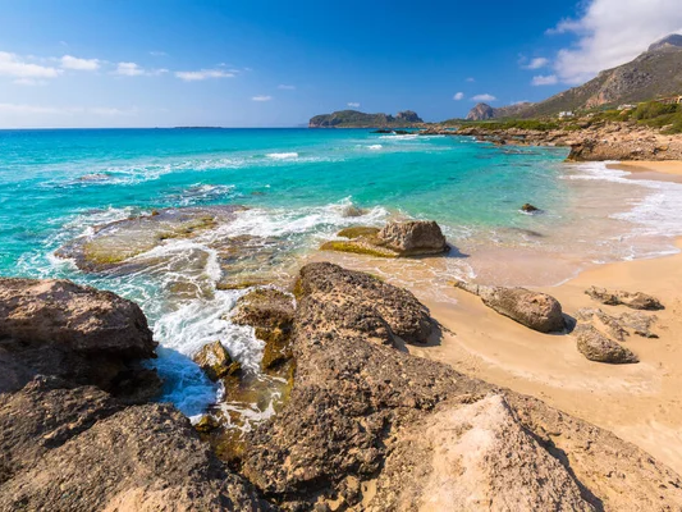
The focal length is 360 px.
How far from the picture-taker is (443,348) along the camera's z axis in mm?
8898

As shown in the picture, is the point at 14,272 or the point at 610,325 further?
the point at 14,272

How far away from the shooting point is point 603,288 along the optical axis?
39.1 feet

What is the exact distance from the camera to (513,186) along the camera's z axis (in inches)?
1239

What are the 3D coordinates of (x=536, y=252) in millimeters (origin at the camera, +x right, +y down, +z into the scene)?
(8476, -142, 15860)

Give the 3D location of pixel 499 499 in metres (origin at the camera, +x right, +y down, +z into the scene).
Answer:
(1.60, 2.46, 3.68)

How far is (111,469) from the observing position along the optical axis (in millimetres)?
4070

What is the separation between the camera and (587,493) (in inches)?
173

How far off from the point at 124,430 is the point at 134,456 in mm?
528

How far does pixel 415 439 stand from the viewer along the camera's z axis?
4.93 metres

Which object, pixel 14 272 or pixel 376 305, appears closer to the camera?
pixel 376 305

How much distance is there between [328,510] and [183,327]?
707 cm

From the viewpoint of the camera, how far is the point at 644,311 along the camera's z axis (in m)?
10.7

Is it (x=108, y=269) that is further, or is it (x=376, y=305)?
(x=108, y=269)

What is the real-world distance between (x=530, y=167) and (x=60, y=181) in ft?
168

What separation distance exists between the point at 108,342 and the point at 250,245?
9.96 meters

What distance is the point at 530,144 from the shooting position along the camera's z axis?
74.4 meters

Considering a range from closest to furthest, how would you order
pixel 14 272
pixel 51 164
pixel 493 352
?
1. pixel 493 352
2. pixel 14 272
3. pixel 51 164

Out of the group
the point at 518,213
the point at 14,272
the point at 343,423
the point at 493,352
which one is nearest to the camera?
the point at 343,423

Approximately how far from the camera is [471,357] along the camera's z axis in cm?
861

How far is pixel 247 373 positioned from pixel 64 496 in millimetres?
4574

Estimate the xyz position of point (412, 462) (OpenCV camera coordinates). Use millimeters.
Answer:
(914, 2650, 4633)

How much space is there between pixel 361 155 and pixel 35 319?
56291 millimetres
